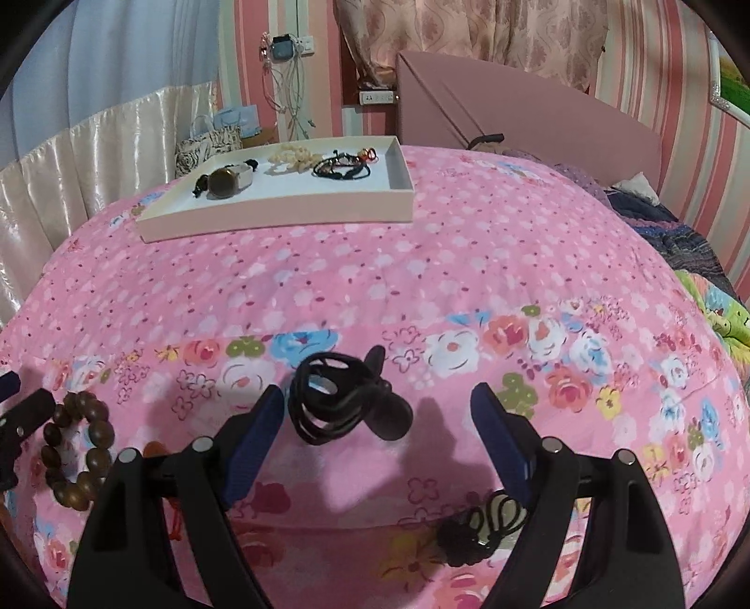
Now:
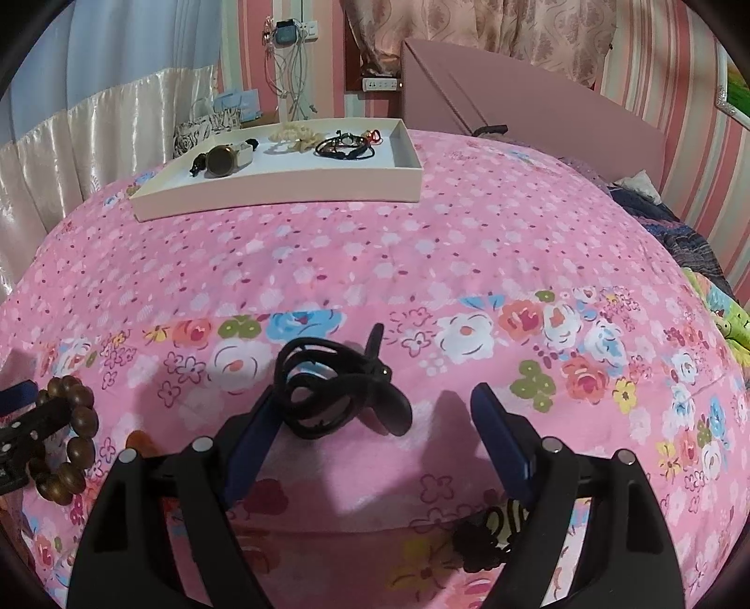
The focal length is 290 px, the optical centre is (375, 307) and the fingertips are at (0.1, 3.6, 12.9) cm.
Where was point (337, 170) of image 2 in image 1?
[333, 194]
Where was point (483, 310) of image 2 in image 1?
[469, 327]
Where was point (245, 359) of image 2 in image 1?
[251, 376]
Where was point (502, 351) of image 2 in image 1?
[486, 365]
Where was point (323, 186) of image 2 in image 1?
[320, 210]
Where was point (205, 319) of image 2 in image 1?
[213, 339]
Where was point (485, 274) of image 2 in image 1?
[473, 291]
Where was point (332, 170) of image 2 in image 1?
[329, 194]
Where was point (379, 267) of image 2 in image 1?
[373, 288]
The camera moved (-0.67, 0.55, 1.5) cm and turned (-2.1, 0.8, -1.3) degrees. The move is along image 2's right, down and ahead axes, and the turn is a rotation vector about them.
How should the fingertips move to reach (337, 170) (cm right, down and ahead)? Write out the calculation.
Match in image 1: (333, 194)
Lens distortion: too large to triangulate
Estimated depth ≈ 23.0 cm
Right of the camera ≈ -3.3 cm
Down from the camera ≈ -11.9 cm
From the fingertips = (right, down, depth) - fingertips = (-3.3, -11.9, 23.0) - (0.1, 3.6, 12.9) = (-3.4, -15.5, 10.1) cm
Would the fingertips close on that exact spot? no
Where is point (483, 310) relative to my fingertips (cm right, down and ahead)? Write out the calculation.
Match in image 1: (469, 327)
Lens distortion: small
With the camera's turn undone = (469, 327) rotated by (2.1, -0.8, 1.3) degrees = (464, 318)
Shift in x = 464 - 483 = -19 px
Pixels from centre = 464 - 375 = 89 px
Depth = (focal length * move right - pixels from centre * move ahead) / shift = (290 * (-0.67) - 89 * 1.5) / (-19) = (-194.3 - 133.5) / (-19) = -327.8 / (-19) = 17.3 cm
Right of the camera ≈ 6.7 cm
Down from the camera ≈ 0.2 cm
From the fingertips = (right, down, depth) - fingertips = (6.7, 0.2, 17.3) - (0.1, 3.6, 12.9) = (6.6, -3.4, 4.4) cm
Would the fingertips close on that exact spot? no
